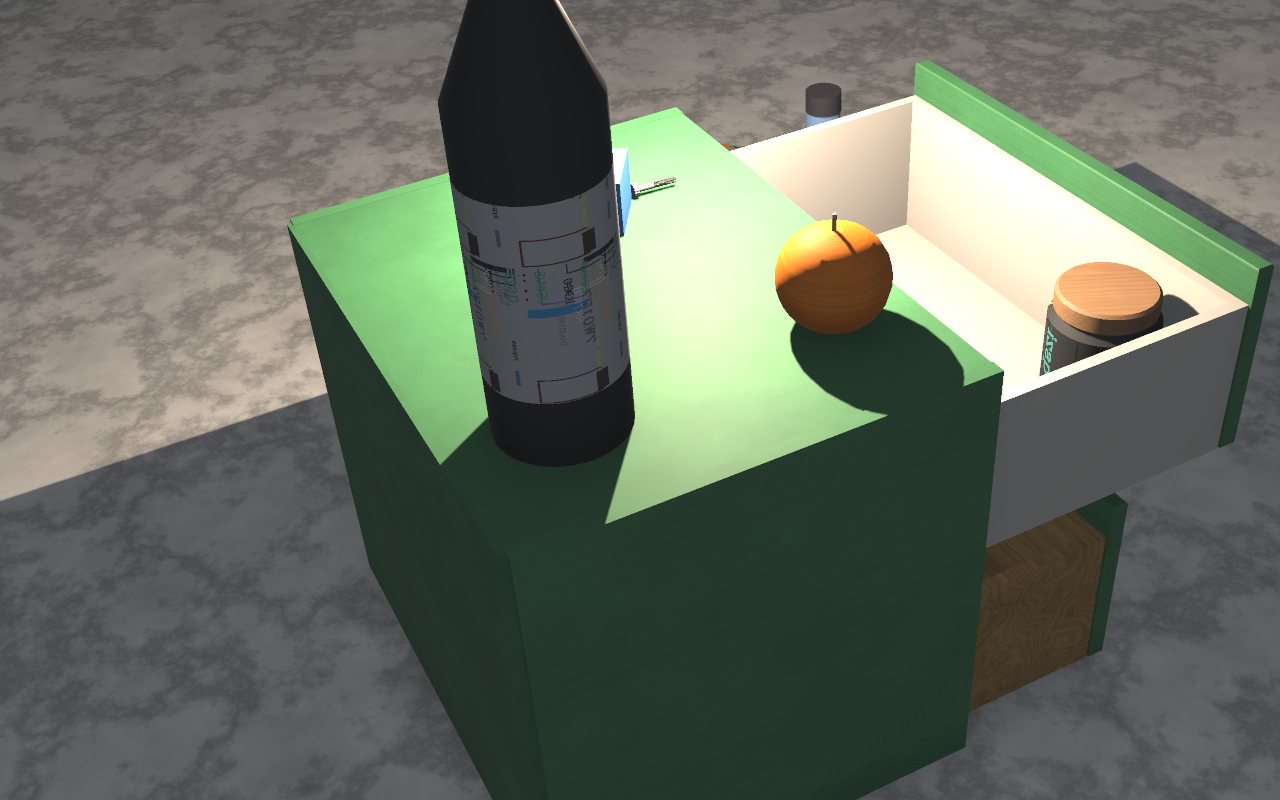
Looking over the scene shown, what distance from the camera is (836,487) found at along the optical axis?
77.2 cm

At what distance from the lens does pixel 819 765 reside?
902 millimetres

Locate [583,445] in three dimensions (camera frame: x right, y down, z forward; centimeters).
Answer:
(-2.8, 2.3, 74.0)

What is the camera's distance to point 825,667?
85.1 cm

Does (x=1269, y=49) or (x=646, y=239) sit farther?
(x=1269, y=49)

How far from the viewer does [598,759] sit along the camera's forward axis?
2.627ft

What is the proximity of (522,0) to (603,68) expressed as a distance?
1.236 meters

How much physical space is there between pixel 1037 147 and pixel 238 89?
1161mm

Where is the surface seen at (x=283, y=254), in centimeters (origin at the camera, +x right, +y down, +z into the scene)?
(-36.7, -15.0, 152.6)

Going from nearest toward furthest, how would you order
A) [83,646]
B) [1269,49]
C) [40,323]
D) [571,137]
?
[571,137] < [83,646] < [40,323] < [1269,49]

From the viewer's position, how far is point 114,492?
1236mm

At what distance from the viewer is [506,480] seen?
0.740m

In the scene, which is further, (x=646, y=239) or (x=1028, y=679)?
(x=1028, y=679)

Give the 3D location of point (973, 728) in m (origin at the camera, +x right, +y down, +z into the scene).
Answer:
(0.221, 0.217, 0.980)

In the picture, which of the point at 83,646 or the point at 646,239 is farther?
the point at 83,646

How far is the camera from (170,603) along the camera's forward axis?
1.125 m

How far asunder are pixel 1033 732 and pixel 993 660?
0.197 feet

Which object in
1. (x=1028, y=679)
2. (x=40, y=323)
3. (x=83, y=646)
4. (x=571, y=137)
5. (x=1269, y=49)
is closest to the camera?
(x=571, y=137)

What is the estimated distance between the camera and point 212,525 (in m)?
1.194

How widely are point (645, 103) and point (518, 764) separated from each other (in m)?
1.075

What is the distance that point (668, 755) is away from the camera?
0.827 m

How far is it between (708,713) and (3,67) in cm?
155.9

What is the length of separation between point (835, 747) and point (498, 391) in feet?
1.090
